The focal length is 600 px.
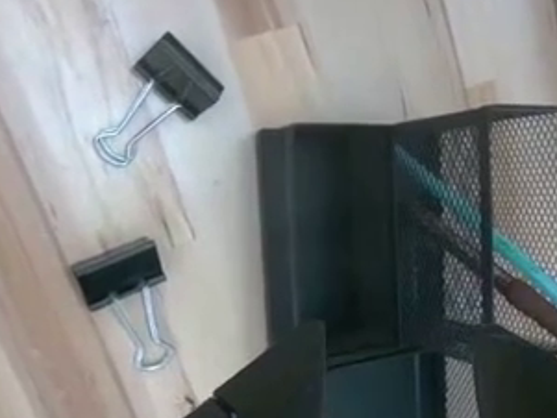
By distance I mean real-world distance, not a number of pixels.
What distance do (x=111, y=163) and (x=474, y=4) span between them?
22.2cm

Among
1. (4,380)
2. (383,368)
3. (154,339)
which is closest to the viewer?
(4,380)

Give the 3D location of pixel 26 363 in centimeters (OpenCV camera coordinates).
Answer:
(-9.9, 6.2, 24.7)

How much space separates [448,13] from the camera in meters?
0.33

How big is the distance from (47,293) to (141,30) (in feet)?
0.38

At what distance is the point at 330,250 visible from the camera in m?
0.29

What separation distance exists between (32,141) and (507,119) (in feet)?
0.61

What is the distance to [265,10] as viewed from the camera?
287 millimetres

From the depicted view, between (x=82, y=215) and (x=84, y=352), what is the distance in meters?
0.06

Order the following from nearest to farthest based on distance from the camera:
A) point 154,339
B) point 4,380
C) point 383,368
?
point 4,380 → point 154,339 → point 383,368

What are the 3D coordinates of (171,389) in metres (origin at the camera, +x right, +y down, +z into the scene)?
(-0.047, 0.081, 0.270)

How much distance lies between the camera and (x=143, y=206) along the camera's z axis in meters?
0.27

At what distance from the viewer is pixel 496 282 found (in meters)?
0.25

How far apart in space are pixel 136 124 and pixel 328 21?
109mm

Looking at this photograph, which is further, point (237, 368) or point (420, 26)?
point (420, 26)

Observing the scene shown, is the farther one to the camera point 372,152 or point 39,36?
point 372,152

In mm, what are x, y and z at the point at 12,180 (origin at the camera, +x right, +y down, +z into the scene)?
(-102, -11, 245)

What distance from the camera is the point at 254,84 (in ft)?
0.94

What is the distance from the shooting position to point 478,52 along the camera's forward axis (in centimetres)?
34.2

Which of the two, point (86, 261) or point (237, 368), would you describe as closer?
point (86, 261)

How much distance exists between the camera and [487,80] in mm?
346

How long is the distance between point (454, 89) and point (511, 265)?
0.12 metres

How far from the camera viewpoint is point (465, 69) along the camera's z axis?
0.34 metres
